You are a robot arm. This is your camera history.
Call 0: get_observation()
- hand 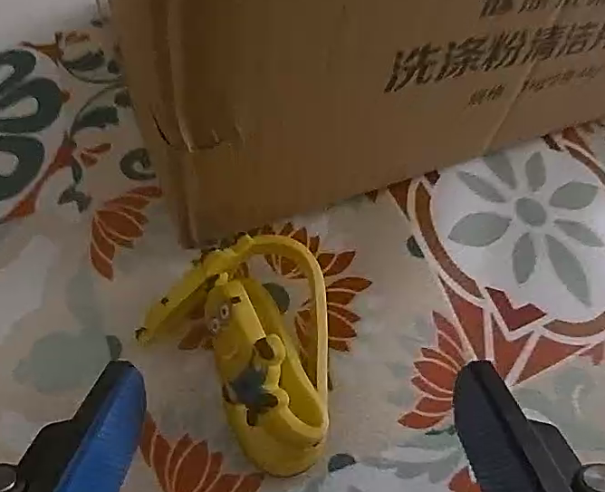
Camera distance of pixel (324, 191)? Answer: Around 155 mm.
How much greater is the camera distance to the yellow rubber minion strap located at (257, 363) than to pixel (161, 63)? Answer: My estimate is 21 mm.
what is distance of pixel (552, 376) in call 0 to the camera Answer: Close to 147 mm.
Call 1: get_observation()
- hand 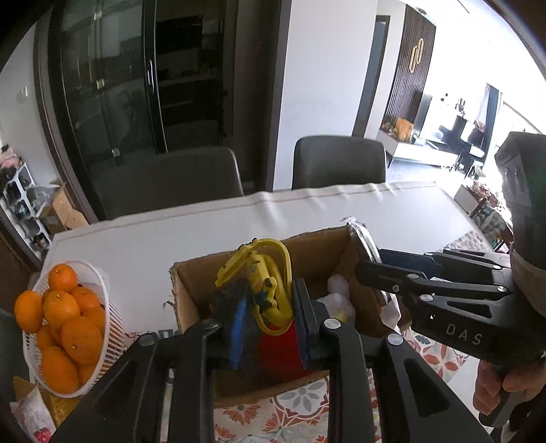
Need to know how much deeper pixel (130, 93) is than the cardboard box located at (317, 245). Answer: Close to 561 mm.
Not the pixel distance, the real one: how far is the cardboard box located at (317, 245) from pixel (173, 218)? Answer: Around 345 mm.
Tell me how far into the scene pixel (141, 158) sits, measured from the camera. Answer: Pixel (141, 158) sits about 1160 mm away.
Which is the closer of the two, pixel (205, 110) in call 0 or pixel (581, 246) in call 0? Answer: That would be pixel (205, 110) in call 0.
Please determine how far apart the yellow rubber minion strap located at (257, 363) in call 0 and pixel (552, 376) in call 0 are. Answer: I'd say 88 mm.
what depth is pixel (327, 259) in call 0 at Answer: Pixel (327, 259) in call 0 sits about 160 mm away.
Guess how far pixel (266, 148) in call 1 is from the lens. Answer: Depth: 1357 mm.
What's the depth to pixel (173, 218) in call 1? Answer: Roughly 451 mm.
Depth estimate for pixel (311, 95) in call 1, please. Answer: Close to 1088 mm.
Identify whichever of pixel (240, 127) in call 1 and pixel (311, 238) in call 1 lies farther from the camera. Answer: The more distant is pixel (240, 127) in call 1.
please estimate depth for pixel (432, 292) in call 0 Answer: Pixel (432, 292) in call 0 sits about 156 mm away.
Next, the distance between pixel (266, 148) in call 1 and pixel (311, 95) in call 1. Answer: Looks like 477 mm.
